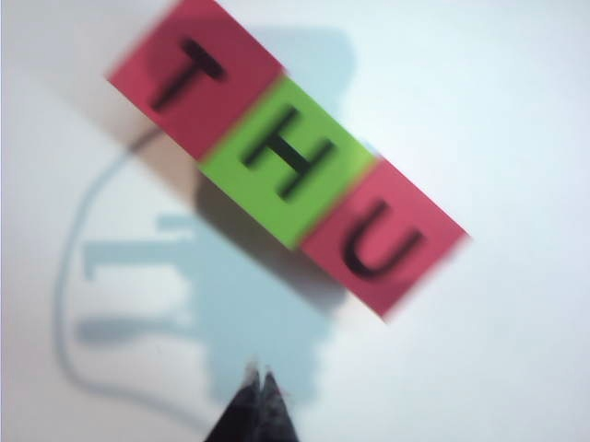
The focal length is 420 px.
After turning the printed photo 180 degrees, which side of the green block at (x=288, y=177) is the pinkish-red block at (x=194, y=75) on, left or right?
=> right
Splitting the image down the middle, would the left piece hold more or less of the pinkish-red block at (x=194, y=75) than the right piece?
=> more
